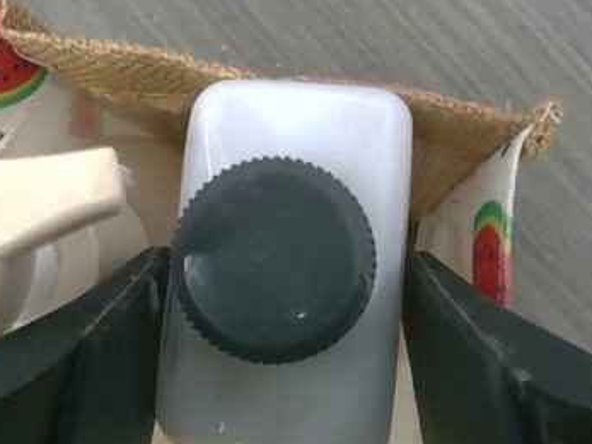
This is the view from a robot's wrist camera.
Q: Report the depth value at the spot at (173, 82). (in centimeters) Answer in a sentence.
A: The z-distance from the camera to the spot at (173, 82) is 16.4 centimeters.
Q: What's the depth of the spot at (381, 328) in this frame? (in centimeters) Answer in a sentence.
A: The camera is separated from the spot at (381, 328) by 12.8 centimeters.
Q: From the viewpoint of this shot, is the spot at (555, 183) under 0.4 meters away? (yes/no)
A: yes
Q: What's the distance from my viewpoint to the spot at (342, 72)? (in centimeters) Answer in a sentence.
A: The camera is separated from the spot at (342, 72) by 30.0 centimeters.
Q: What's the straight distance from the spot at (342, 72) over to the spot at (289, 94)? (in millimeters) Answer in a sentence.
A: The distance from the spot at (342, 72) to the spot at (289, 94) is 173 millimeters.
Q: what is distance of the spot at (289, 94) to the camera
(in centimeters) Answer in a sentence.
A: Measured from the camera, the spot at (289, 94) is 13.4 centimeters away.
